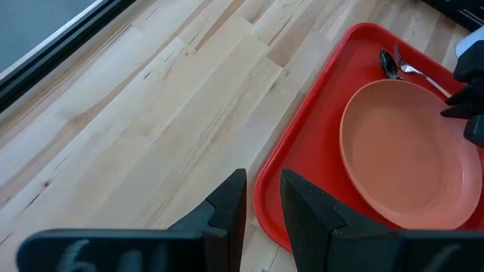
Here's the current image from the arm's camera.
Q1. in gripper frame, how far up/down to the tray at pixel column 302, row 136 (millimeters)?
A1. 78 millimeters down

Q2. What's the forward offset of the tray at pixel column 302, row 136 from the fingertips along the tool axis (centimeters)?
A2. Approx. 28 centimeters

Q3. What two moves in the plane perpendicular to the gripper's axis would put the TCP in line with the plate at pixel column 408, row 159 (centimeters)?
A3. 27 centimeters to the right, 12 centimeters down

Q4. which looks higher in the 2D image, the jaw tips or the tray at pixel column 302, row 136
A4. The tray at pixel column 302, row 136

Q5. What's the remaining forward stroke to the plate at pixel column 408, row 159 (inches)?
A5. Approx. 11 inches

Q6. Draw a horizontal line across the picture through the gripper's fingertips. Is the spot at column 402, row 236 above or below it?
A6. Below

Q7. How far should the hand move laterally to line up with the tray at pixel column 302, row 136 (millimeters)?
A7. 85 millimeters to the right

